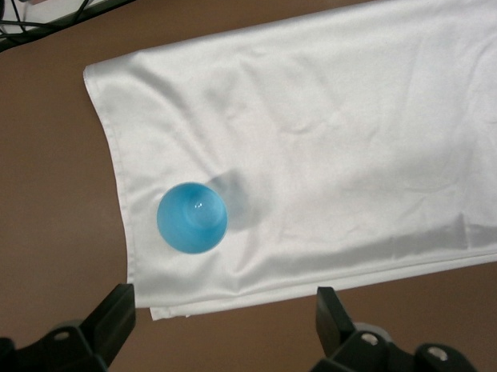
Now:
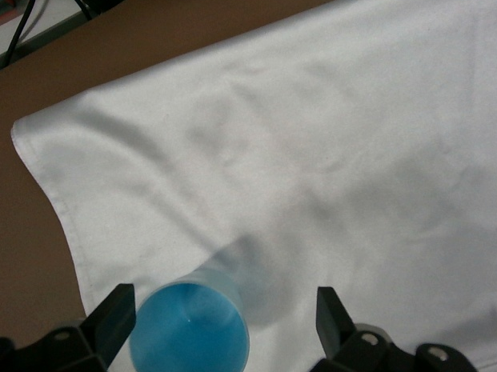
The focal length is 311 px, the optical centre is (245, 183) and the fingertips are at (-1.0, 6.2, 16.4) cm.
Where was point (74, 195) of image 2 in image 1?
[120, 125]
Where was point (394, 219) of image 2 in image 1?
[337, 172]
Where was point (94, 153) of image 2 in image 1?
[139, 97]
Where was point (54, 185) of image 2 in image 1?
[108, 115]
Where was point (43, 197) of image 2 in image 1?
[98, 123]
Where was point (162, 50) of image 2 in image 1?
[193, 29]
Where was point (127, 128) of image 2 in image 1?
[163, 82]
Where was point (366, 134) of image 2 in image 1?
[329, 110]
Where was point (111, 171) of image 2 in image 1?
[148, 111]
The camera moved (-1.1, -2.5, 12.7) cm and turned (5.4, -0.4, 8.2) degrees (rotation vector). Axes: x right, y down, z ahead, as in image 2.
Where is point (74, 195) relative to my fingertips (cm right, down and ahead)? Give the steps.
Match in image 1: (120, 125)
Lens distortion: small
With the camera's turn undone = (120, 125) rotated by (-5.4, 0.4, -8.2) degrees = (119, 173)
Disparity in x = 119 − 74 = 45 px
Pixels from centre = 119 − 245 = -126 px
Depth = (focal length × move right − pixels from centre × move ahead) ÷ disparity = (311 × (-1.1) − (-126) × 12.7) ÷ 45 = (-342.1 − (-1600.2)) ÷ 45 = 1258.1 ÷ 45 = 28.0 cm
Right of the camera ≈ -15.6 cm
Down from the camera ≈ 1.1 cm
Offset = (right, down, depth) − fingertips = (-15.6, 1.1, 28.0) − (-1.0, 6.2, 16.4) = (-14.6, -5.1, 11.6) cm
Between the fingers? no
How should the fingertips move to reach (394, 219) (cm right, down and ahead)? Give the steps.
Match in image 1: (337, 172)
Lens distortion: small
With the camera's turn undone = (337, 172) rotated by (-5.4, 0.4, -8.2) degrees = (339, 188)
Disparity in x = 339 − 394 = -55 px
Pixels from centre = 339 − 245 = 94 px
Depth = (focal length × move right − pixels from centre × move ahead) ÷ disparity = (311 × (-1.1) − 94 × 12.7) ÷ (-55) = (-342.1 − 1193.8) ÷ (-55) = -1535.9 ÷ (-55) = 27.9 cm
Right of the camera = (x − centre x) × depth ÷ focal length = (394 − 245) × 27.9 ÷ 311 = 13.4 cm
Down from the camera = (y − centre y) × depth ÷ focal length = (219 − 183) × 27.9 ÷ 311 = 3.2 cm
Offset = (right, down, depth) − fingertips = (13.4, 3.2, 27.9) − (-1.0, 6.2, 16.4) = (14.4, -3.0, 11.5) cm
Between the fingers? no
